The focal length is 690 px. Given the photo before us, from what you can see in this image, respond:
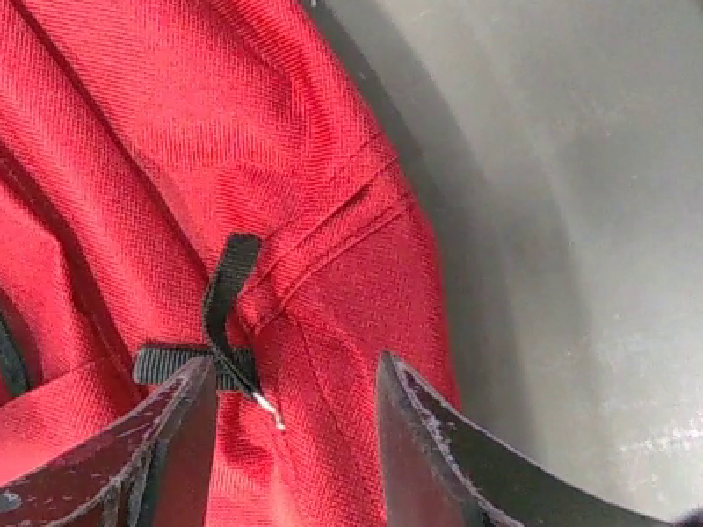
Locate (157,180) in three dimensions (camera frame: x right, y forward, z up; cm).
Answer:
(-5.3, 18.6, 2.3)

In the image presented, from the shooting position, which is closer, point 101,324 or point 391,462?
point 391,462

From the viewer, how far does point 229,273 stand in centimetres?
16.9

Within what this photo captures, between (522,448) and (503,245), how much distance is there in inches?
2.34

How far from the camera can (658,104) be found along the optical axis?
16.0cm

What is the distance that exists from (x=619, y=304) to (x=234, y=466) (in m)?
0.110

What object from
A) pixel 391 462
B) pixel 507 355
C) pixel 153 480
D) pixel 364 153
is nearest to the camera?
pixel 153 480

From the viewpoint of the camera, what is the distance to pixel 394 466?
0.116 metres

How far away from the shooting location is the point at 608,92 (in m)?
0.165

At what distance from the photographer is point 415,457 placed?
97mm

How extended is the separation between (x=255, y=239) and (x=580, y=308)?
85mm

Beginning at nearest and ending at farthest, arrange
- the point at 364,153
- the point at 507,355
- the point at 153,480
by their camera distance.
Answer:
the point at 153,480
the point at 364,153
the point at 507,355

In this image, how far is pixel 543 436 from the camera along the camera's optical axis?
7.61 inches

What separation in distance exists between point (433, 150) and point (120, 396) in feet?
0.350

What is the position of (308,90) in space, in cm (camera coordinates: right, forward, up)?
(-1.1, 17.8, 4.4)

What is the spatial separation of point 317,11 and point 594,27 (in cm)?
7.9

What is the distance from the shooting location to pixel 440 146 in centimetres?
19.1

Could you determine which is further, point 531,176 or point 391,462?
point 531,176

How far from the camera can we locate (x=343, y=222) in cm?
17.1

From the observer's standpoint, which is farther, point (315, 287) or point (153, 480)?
point (315, 287)

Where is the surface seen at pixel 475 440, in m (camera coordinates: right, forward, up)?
(0.018, 0.099, -0.025)

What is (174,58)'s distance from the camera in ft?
0.582

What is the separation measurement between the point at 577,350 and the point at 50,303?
5.43 inches
